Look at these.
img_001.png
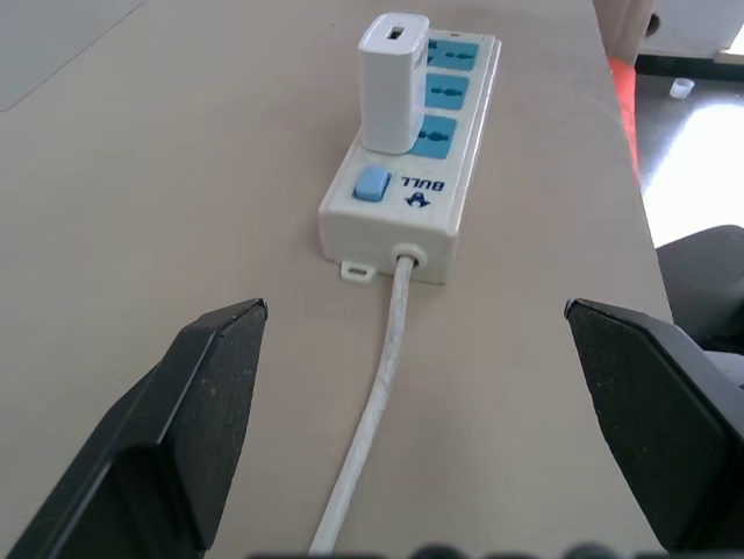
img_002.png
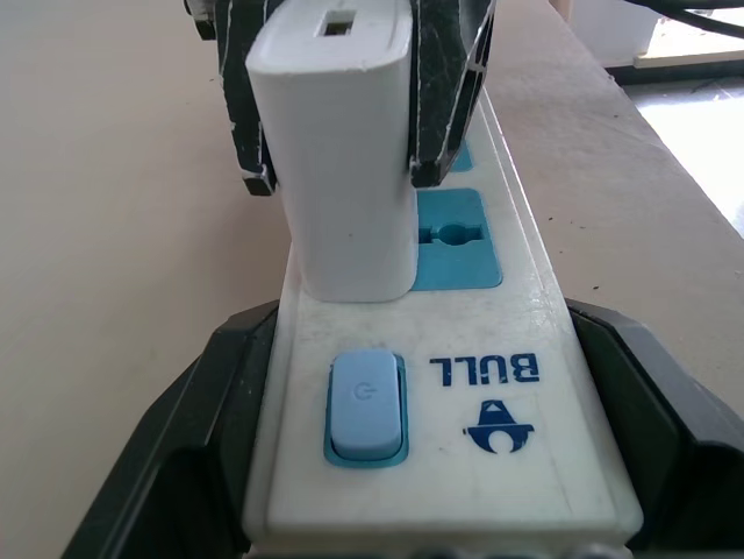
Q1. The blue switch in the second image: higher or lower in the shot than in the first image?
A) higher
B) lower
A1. B

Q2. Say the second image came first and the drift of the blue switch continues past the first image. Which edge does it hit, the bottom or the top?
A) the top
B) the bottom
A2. A

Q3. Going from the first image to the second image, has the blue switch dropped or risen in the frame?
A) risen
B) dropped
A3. B

